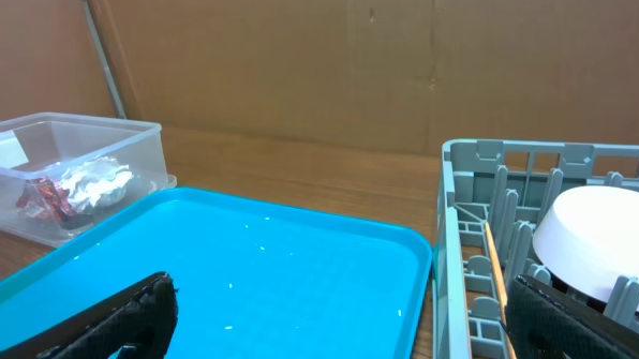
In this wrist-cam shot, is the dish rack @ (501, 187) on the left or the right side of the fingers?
Easy: right.
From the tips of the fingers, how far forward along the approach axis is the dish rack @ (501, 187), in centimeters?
Roughly 27.8 centimeters.
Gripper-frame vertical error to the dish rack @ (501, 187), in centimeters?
It's 11.5 centimeters down in the gripper's frame.
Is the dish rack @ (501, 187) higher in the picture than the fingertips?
Yes.
